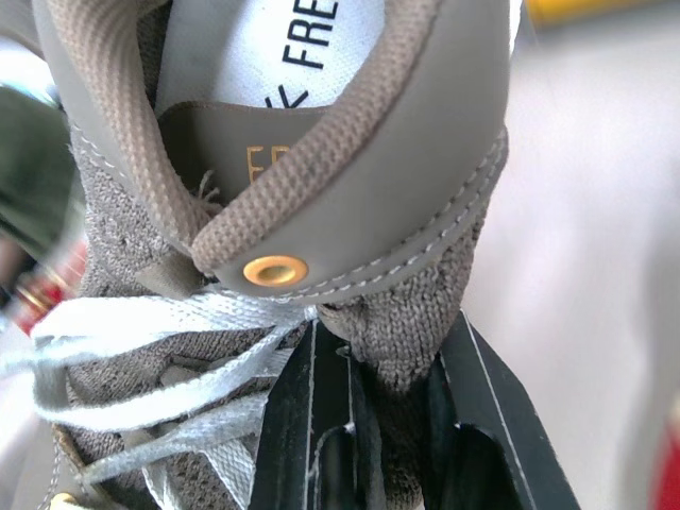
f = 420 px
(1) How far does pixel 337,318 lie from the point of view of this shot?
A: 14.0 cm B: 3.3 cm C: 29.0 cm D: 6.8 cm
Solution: D
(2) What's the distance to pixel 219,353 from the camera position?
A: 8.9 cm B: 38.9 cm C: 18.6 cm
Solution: A
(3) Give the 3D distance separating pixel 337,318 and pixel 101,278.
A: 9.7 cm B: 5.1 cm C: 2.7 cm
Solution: B
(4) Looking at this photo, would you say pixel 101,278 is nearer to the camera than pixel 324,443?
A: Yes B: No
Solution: B
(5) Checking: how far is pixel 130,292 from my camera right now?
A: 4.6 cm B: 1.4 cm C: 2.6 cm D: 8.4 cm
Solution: D
